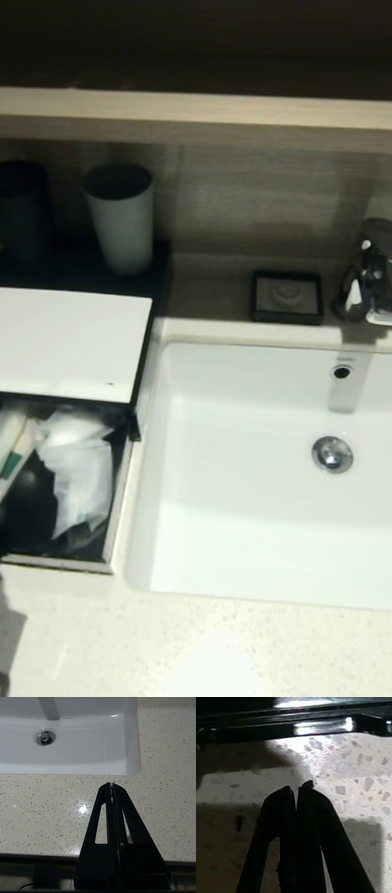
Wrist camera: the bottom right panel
how far the surface at (387,766) from the surface at (233,848)
Use centimetres. No need to be exact. Spell it out. -> six centimetres
Tell me the distance from the camera to the surface at (387,766). Use centimetres. No need to be exact. Spell it out. -> sixteen centimetres
Is the surface at (268,709) less than 6 centimetres away from where the picture was taken? Answer yes or no. -> no
Estimate the camera's range to the surface at (214,814). Use centimetres. No need to be exact. Spell it out. -> fifteen centimetres
Along the viewing direction, how far away is the surface at (233,848) in centimetres? No need to be exact. Spell it out. -> sixteen centimetres
Camera distance of the surface at (240,767) in centimetres? No need to be exact. Spell it out. -> fifteen centimetres
Straight-line distance, the surface at (286,704) to the surface at (214,814) in centimetres? No need to be exact. Spell it out. -> five centimetres
What is the depth value of the surface at (245,714) in centimetres? No need to be exact. Spell it out. -> fifteen centimetres
